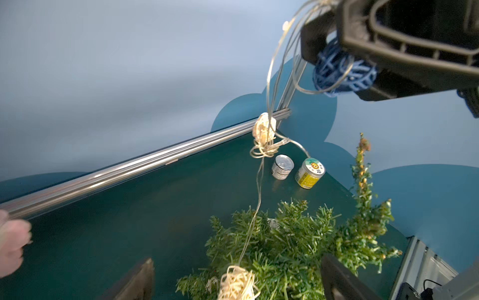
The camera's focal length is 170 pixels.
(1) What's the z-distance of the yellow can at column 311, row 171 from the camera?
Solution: About 615 mm
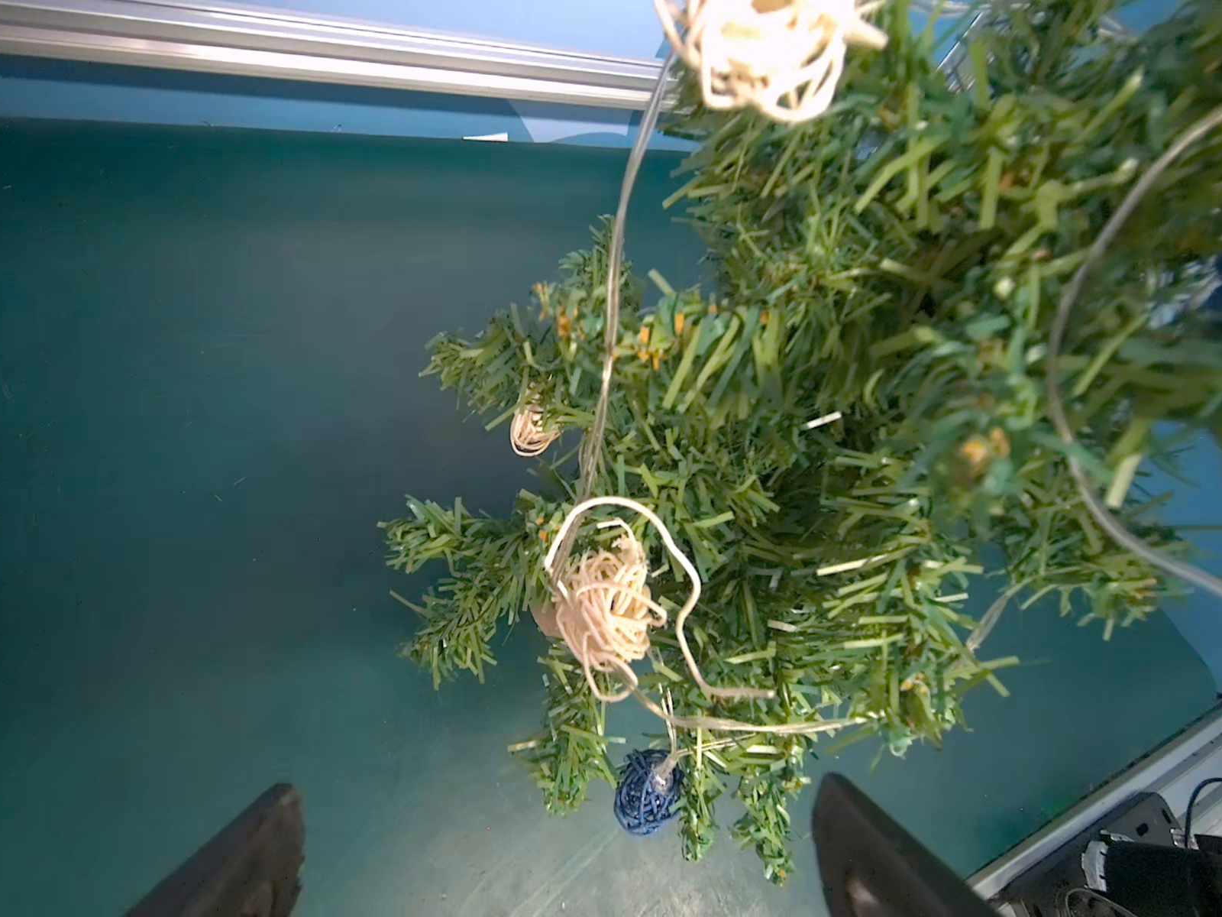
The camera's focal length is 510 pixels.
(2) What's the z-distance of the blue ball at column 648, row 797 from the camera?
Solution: About 207 mm
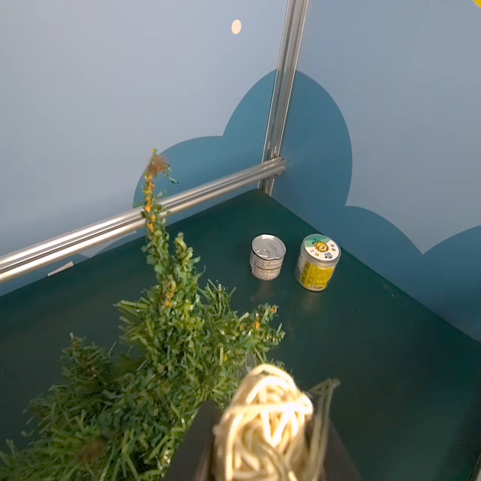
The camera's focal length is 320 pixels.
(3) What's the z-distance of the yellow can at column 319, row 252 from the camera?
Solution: About 646 mm
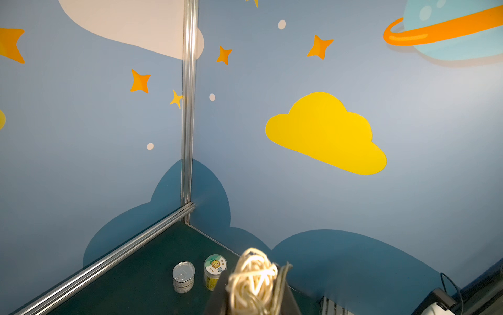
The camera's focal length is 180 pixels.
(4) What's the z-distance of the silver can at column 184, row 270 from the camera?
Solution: About 607 mm
